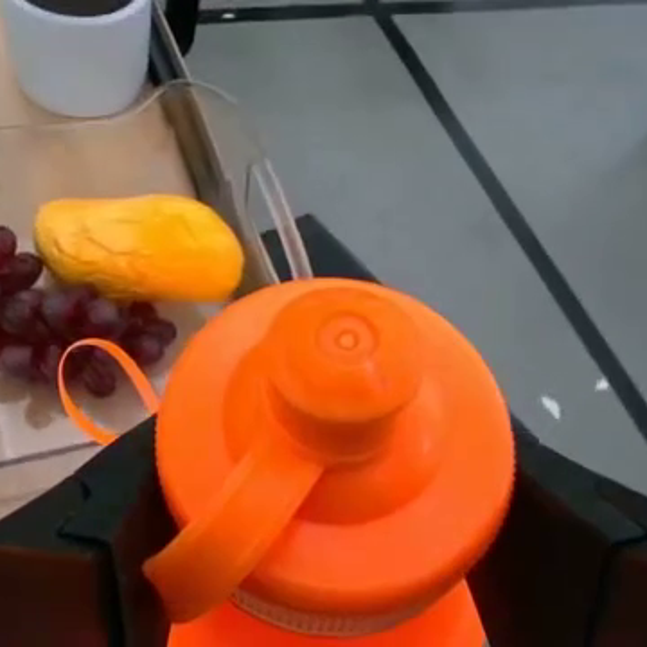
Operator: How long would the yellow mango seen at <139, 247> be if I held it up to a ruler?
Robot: 110 mm.
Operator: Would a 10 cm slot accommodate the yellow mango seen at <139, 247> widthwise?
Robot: Yes.
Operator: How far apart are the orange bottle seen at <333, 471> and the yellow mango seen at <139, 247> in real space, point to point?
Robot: 237 mm.
